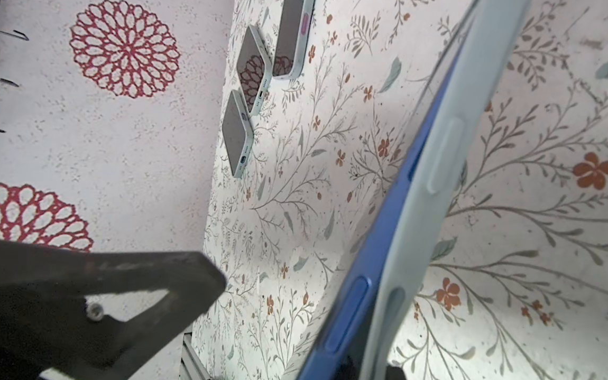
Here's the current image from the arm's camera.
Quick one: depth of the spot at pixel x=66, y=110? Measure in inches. I'd estimate 27.5 in.
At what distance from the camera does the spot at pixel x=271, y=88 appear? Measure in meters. Around 0.475 m.
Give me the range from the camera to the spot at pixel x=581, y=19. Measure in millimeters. 127 mm.
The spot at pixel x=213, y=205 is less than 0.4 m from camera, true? Nope
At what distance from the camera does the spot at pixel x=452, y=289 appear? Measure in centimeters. Depth: 17.2 cm.
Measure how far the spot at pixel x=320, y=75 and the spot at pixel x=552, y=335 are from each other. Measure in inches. Approximately 11.2 in.
